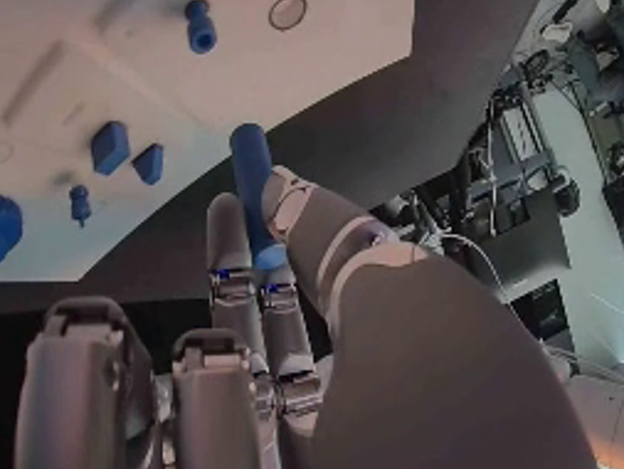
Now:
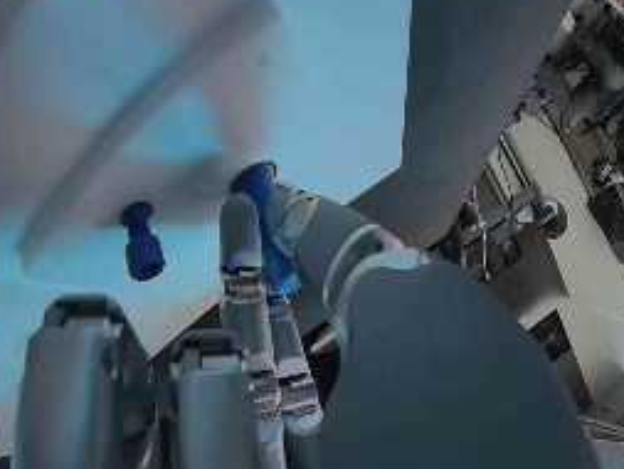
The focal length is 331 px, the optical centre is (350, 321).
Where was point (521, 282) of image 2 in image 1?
[525, 246]
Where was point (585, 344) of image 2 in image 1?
[583, 328]
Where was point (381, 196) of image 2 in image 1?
[393, 83]
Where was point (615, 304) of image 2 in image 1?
[617, 297]
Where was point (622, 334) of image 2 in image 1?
[621, 327]
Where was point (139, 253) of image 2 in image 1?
[197, 27]
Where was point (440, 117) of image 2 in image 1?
[450, 15]
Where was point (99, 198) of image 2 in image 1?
out of view
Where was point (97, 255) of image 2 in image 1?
[157, 40]
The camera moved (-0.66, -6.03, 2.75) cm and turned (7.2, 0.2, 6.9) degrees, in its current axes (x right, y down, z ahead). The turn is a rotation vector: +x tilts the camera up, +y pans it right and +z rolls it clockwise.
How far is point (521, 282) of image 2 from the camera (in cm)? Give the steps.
In image 1: (525, 246)
Lens distortion: too large to triangulate
Estimated depth: about 139.1 cm
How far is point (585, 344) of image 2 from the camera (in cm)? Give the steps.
In image 1: (583, 328)
Lens distortion: too large to triangulate
Estimated depth: about 287.3 cm
